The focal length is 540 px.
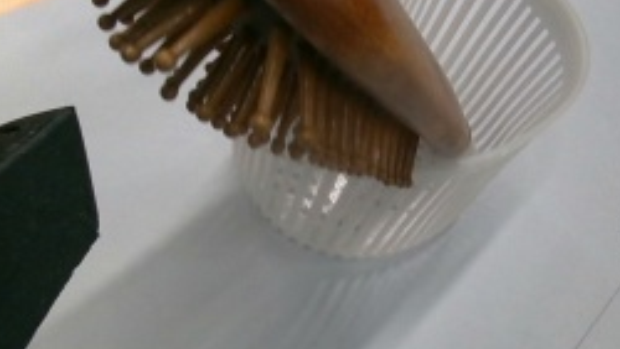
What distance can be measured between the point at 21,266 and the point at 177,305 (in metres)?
0.151

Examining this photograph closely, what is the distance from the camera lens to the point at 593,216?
28.5 centimetres

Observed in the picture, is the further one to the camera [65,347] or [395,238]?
[395,238]

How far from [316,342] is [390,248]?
5.2cm

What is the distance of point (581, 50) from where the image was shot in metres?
0.205

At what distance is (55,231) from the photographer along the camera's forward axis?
0.079 m

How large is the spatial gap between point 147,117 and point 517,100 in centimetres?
16.9

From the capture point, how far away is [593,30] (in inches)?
14.46

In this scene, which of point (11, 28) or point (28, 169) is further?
point (11, 28)

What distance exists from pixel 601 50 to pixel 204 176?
283 millimetres

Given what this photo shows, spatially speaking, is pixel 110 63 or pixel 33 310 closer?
pixel 33 310

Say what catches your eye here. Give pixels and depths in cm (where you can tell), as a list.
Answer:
- wooden hairbrush (298, 16)
- white basket (494, 90): 24.5 cm

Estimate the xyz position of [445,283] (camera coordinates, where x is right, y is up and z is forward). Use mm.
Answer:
(63, -50, 246)

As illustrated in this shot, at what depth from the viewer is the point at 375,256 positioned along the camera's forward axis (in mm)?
242

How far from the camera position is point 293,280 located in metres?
0.232

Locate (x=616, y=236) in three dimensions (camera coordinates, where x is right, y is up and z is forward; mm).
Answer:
(164, -33, 281)

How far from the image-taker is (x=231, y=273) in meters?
0.228

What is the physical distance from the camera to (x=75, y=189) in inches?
3.28
